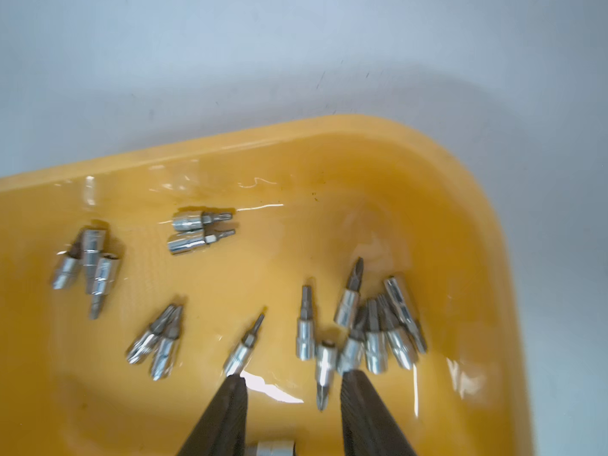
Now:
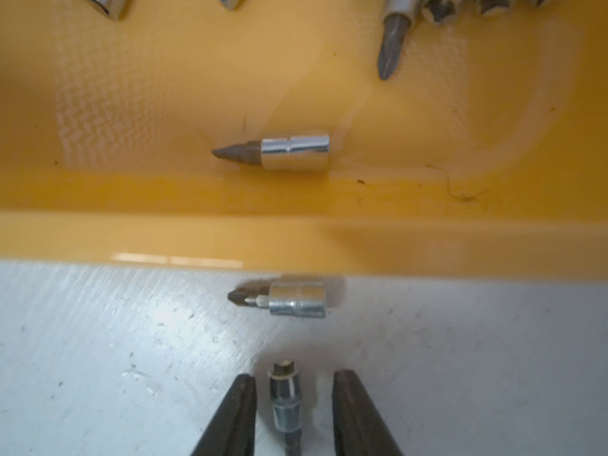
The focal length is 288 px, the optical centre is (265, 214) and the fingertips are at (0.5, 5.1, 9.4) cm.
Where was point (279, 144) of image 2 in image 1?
[266, 454]
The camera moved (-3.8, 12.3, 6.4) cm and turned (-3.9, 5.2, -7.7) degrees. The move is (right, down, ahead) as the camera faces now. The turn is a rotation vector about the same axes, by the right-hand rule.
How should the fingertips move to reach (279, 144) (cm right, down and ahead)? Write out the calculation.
Same point in image 1: (266, 454)
Lens distortion: small, but non-square pixels can throw off triangulation
Estimated depth ≈ 8.6 cm
Right of the camera ≈ 0.4 cm
Down from the camera ≈ -1.9 cm
Offset = (right, down, depth) - fingertips = (0.4, -1.9, 8.6) - (0.5, 5.1, 9.4) = (-0.1, -7.0, -0.8) cm
Would closing now pinch that exact spot? no
